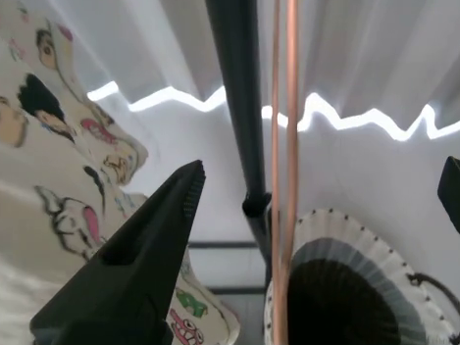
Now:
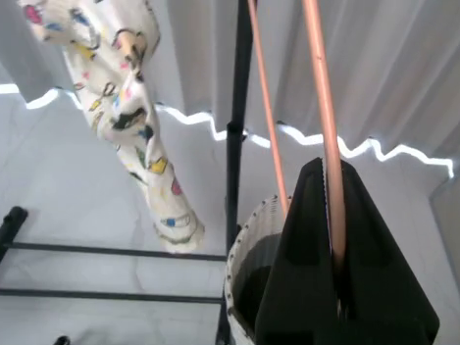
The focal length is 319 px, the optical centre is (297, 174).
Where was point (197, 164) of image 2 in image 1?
[222, 140]
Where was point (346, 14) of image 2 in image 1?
out of view
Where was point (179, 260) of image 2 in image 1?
[218, 251]
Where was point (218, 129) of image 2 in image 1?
hidden
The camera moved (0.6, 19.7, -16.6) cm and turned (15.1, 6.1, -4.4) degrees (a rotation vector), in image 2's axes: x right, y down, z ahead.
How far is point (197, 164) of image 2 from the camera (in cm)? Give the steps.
In image 1: (222, 140)
Lens distortion: small
Corrected for the turn = (222, 140) rotated by (-15.1, -6.1, 4.4) degrees = (184, 218)
Shift in y = 218 - 164 = 54 px
Pixels from centre = 218 - 174 = 44 px
Depth = (focal length · move down - pixels from centre · move ahead) / shift = (319 · 19.7 - 44 · (-16.6)) / 54 = (6284.3 - (-730.4)) / 54 = 7014.7 / 54 = 129.9 cm
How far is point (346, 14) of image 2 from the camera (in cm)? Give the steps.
In image 1: out of view, so can't triangulate
Depth ≈ 89.5 cm
